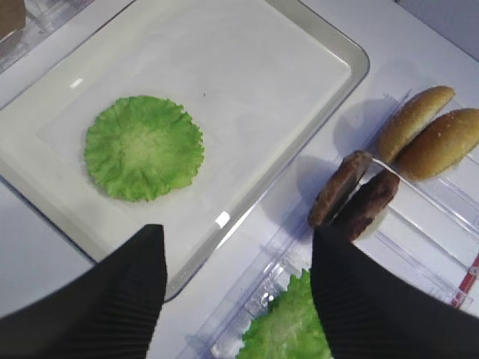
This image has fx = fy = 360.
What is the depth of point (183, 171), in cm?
36.6
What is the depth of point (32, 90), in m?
0.374
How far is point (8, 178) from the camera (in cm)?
35.8
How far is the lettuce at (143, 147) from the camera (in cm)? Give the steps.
Actual size ≈ 11.5 cm
Opposite edges: (84, 154), (201, 142)
Size in the image = √((201 - 84)² + (154 - 142)²) = 118 px
Distance from the camera = focal length · actual size / size in the image = 360 · 11.5 / 118 = 35.1 cm
